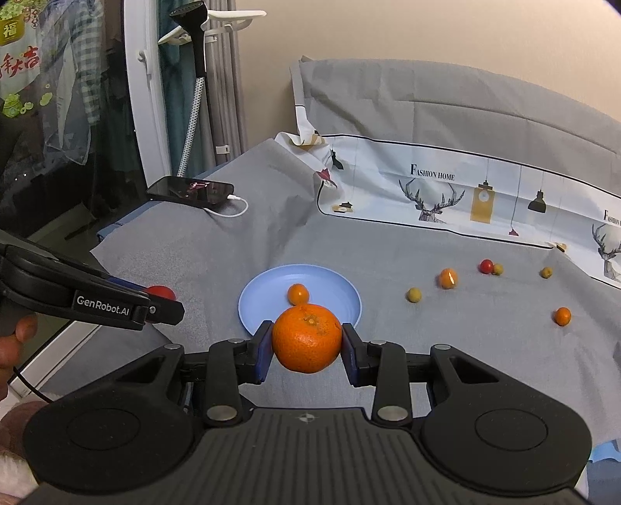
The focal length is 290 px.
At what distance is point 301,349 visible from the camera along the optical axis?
0.392ft

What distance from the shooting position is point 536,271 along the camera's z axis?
542mm

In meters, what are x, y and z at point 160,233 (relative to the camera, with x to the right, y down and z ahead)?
(-0.232, -0.043, 0.416)

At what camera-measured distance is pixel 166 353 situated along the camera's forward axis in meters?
0.085

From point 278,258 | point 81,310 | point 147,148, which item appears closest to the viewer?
point 81,310

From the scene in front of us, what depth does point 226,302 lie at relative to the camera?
1.507 feet

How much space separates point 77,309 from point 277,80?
116.1 centimetres

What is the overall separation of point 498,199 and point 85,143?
69.74 inches

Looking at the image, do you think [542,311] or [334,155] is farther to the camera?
[334,155]

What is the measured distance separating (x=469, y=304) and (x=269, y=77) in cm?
107.0

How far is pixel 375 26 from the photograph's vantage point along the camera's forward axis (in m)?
0.718

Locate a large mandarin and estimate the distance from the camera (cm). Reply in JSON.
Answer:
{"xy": [306, 337], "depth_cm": 12.1}

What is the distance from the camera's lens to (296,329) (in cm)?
12.4

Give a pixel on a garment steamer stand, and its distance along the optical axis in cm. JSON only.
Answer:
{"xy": [198, 55], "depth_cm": 69.9}

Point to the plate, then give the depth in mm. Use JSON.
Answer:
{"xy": [264, 291], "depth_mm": 516}

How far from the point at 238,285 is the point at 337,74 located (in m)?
0.691

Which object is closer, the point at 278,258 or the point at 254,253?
the point at 254,253

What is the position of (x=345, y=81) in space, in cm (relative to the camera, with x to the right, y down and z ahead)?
(11.0, -53.2, 74.2)

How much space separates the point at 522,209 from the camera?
64.4cm

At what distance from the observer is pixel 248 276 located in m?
0.520
